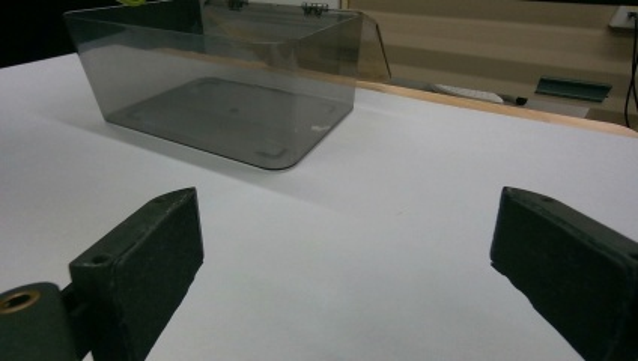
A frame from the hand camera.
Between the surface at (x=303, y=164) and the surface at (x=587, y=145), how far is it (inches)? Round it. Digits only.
11
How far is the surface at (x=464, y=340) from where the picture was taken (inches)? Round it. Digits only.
6
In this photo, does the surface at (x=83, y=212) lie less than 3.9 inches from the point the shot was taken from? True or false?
False
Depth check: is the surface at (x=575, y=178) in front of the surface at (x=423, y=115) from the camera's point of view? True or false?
True
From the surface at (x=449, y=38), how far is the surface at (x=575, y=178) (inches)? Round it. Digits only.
46
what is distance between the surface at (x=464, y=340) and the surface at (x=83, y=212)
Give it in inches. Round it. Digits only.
9
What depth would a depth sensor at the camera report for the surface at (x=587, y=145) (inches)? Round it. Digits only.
12
